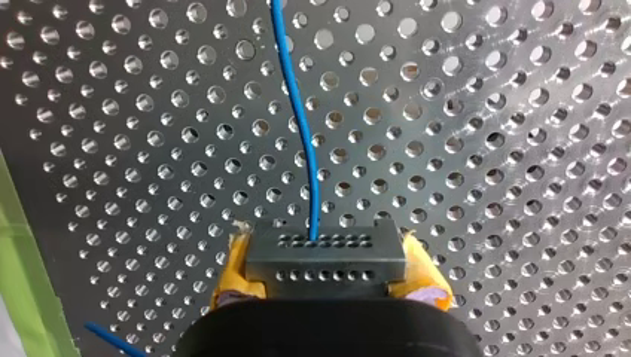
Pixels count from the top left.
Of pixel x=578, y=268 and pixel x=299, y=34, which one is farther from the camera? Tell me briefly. Of pixel x=299, y=34 and pixel x=578, y=268, the one with the larger depth is pixel x=578, y=268.
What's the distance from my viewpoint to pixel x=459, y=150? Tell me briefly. Pixel x=459, y=150 sits 24 cm from the camera.
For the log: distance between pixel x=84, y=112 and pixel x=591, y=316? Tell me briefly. Measured in 3D, the distance from pixel x=84, y=112 to pixel x=591, y=316 is 32 cm.
